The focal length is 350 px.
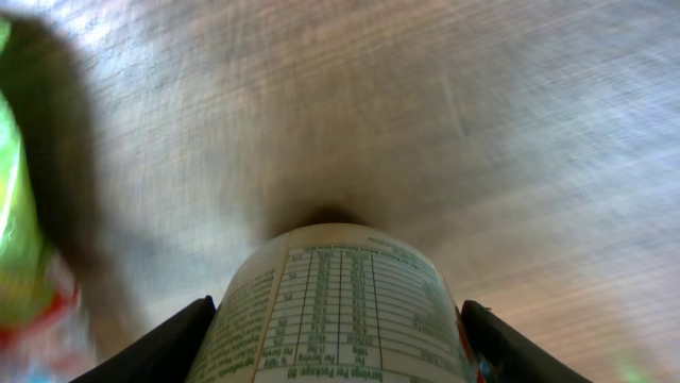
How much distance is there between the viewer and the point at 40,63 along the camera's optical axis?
83mm

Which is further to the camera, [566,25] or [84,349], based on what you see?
[84,349]

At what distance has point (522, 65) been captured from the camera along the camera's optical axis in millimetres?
87

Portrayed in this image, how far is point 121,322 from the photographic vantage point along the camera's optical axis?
0.455ft

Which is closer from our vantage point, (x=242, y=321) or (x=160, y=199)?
(x=242, y=321)

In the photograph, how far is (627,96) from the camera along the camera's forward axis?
92 mm

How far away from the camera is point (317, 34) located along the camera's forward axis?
0.268 ft

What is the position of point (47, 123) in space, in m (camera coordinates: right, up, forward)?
(-0.078, 0.018, 0.092)

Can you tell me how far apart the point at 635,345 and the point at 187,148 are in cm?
20.9

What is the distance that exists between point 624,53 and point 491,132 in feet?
0.117

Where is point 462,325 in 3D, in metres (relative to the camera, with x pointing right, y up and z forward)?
(0.032, -0.034, 0.087)

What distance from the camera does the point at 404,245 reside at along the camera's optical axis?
9.2 centimetres

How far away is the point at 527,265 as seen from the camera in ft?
0.418

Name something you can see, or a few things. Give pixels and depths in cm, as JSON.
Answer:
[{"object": "printed nutrition label", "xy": [335, 309], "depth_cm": 6.5}]

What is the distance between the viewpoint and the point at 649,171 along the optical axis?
106mm

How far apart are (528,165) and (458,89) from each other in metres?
0.035

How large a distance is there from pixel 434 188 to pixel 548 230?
0.047 meters

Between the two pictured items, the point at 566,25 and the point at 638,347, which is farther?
the point at 638,347
